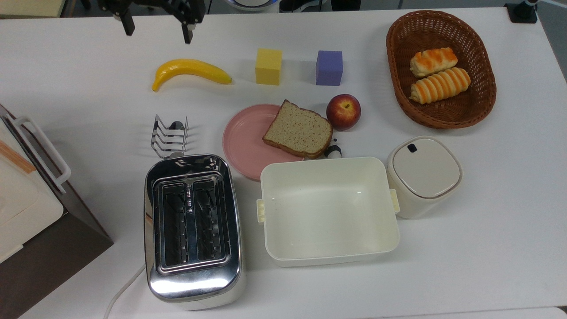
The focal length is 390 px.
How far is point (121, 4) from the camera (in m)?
0.55
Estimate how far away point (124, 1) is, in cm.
54.9
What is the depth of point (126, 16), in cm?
59.1
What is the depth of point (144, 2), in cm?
55.4
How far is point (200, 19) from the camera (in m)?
0.56
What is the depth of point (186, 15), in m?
0.57
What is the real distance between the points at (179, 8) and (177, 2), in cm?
0.8
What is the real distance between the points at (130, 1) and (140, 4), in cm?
1.5
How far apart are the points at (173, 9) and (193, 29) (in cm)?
5.0
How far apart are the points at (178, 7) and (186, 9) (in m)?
0.02
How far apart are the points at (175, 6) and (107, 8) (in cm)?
10.4
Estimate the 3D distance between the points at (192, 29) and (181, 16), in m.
0.03
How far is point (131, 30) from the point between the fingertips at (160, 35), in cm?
4.4
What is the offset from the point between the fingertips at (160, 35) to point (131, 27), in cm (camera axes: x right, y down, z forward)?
-4.3, -1.2, -0.3
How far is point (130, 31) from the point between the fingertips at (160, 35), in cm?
4.5
